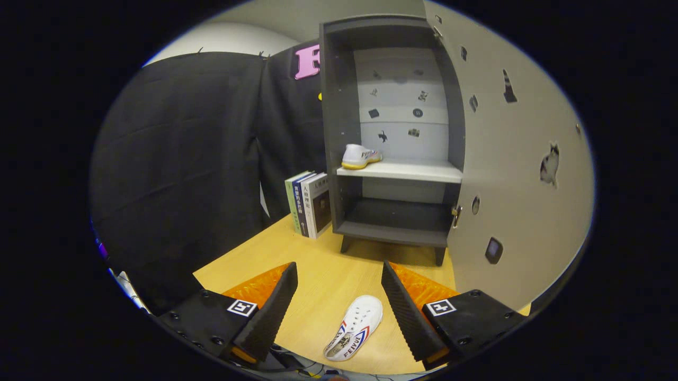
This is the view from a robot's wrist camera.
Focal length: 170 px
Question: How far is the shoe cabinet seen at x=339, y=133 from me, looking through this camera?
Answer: Roughly 45 cm.

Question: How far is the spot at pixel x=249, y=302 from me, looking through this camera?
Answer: Roughly 7 cm.

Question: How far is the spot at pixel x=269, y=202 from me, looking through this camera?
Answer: Roughly 99 cm.

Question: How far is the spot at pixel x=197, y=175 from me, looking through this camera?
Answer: Roughly 62 cm.

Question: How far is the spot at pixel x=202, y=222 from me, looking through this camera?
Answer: Roughly 66 cm.

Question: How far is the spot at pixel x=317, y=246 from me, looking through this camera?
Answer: Roughly 56 cm.

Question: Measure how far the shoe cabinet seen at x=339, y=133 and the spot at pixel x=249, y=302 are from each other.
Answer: Roughly 47 cm.

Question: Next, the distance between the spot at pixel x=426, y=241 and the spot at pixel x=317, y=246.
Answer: Roughly 35 cm.

